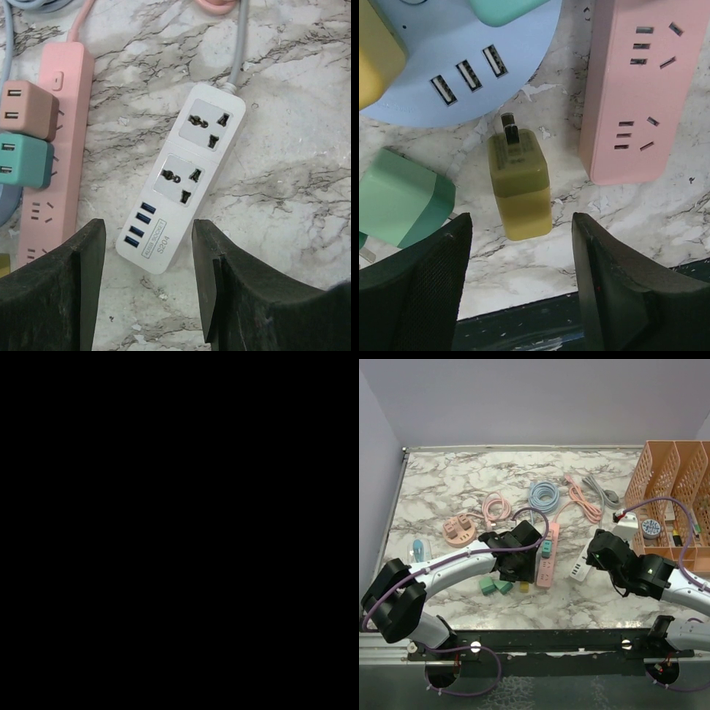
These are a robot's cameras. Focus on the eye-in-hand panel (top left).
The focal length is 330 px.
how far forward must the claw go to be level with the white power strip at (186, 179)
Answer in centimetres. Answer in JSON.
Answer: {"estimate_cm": 9}
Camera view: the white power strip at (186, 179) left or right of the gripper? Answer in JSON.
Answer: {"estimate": "right"}
